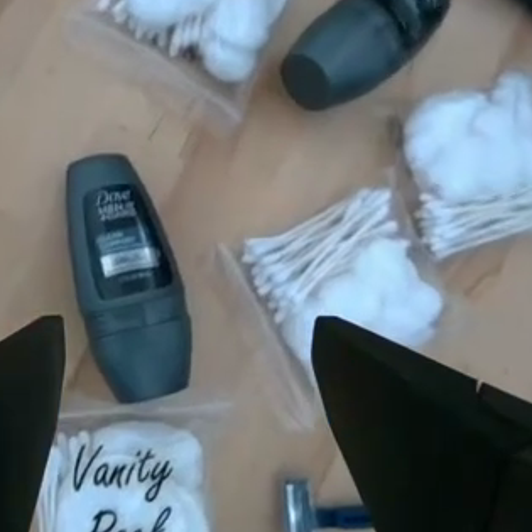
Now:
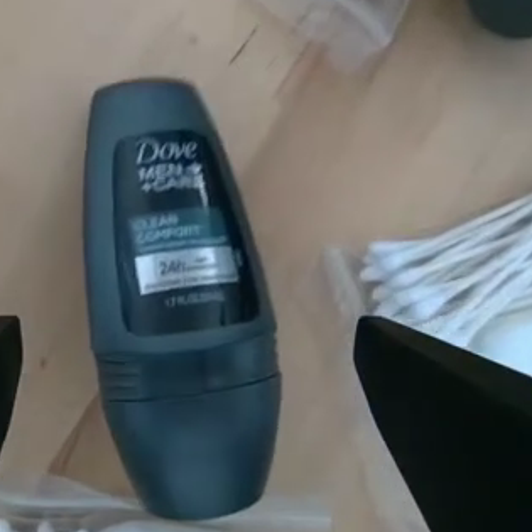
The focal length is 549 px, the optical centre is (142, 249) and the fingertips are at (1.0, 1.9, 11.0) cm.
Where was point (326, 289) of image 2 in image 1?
[221, 269]
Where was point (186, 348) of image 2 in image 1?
[132, 303]
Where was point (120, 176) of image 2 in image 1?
[88, 213]
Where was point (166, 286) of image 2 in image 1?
[118, 271]
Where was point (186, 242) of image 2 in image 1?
[128, 246]
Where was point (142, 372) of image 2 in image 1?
[108, 320]
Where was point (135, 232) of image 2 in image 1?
[99, 243]
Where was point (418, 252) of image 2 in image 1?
[274, 243]
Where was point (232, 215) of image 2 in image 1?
[153, 229]
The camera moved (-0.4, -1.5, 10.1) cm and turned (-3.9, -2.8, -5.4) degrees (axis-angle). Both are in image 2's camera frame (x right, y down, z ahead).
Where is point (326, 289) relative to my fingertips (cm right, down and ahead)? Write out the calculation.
Match in image 1: (221, 269)
Lens distortion: small
With the camera's turn undone = (221, 269) rotated by (3.9, 2.8, 5.4) degrees = (248, 240)
Disparity in x = 248 - 326 = -78 px
Pixels from centre = 248 - 142 = 106 px
Depth = (focal length · move right - pixels from centre · move ahead) / disparity = (549 · (-0.4) - 106 · 10.1) / (-78) = (-219.6 - 1070.6) / (-78) = -1290.2 / (-78) = 16.5 cm
Right of the camera = (x - centre x) · depth / focal length = (326 - 142) · 16.5 / 549 = 5.5 cm
Down from the camera = (y - centre y) · depth / focal length = (289 - 249) · 16.5 / 549 = 1.2 cm
Offset = (right, down, depth) - fingertips = (5.5, 1.2, 16.5) - (1.0, 1.9, 11.0) = (4.5, -0.7, 5.5) cm
Between the fingers? no
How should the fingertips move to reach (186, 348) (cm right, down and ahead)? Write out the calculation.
Match in image 1: (132, 303)
Lens distortion: small
With the camera's turn undone = (132, 303) rotated by (3.9, 2.8, 5.4) degrees = (156, 266)
Disparity in y = 266 - 348 = -82 px
Pixels from centre = 266 - 249 = 17 px
Depth = (focal length · move down - pixels from centre · move ahead) / disparity = (549 · (-1.5) - 17 · 10.1) / (-82) = (-823.5 - 171.7) / (-82) = -995.2 / (-82) = 12.1 cm
Right of the camera = (x - centre x) · depth / focal length = (186 - 142) · 12.1 / 549 = 1.0 cm
Down from the camera = (y - centre y) · depth / focal length = (348 - 249) · 12.1 / 549 = 2.2 cm
Offset = (right, down, depth) - fingertips = (1.0, 2.2, 12.1) - (1.0, 1.9, 11.0) = (0.0, 0.3, 1.1) cm
Between the fingers? maybe
